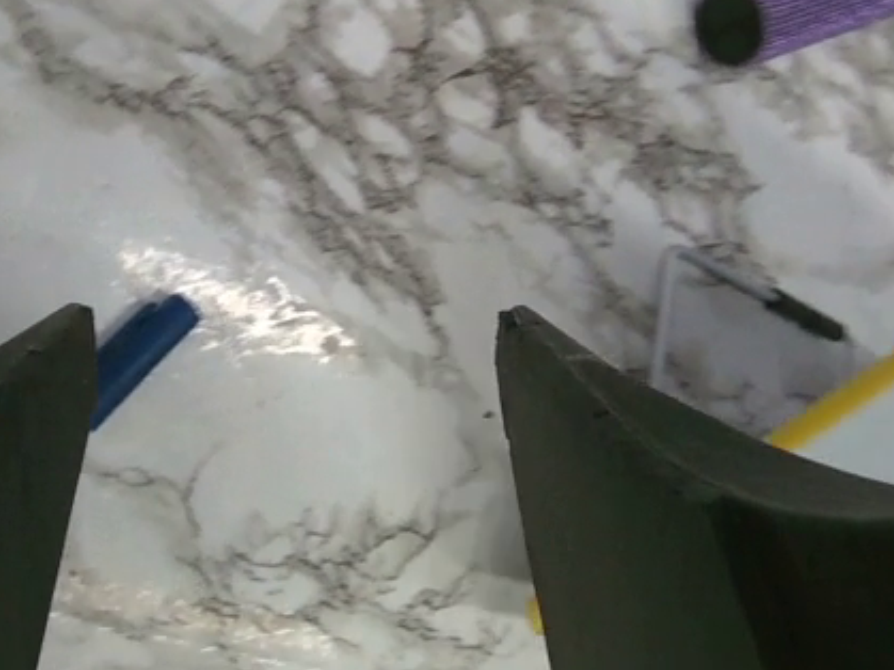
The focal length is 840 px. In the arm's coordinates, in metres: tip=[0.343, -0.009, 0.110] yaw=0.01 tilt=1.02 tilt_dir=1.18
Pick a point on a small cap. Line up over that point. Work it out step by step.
Small cap: pixel (141, 344)
Where the gripper would land: (125, 295)
Gap right in the picture ≈ 0.002 m
Gap up in the picture ≈ -0.012 m
Picture right, in the arm's axes = (cos(yaw), sin(yaw)) = (cos(0.01), sin(0.01)) = (1.000, 0.010)
Picture up, in the arm's axes = (-sin(yaw), cos(yaw)) = (-0.010, 1.000)
Move = gap right × picture right + gap up × picture up = 0.002 × (1.000, 0.010) + (-0.012) × (-0.010, 1.000) = (0.002, -0.012) m
New position = tip + move = (0.343, -0.009) + (0.002, -0.012) = (0.345, -0.021) m
Length of the move = √(0.002² + (-0.012)²) = 0.012 m
Already lined up (within 0.02 m)? 0.012 < 0.02, so yes
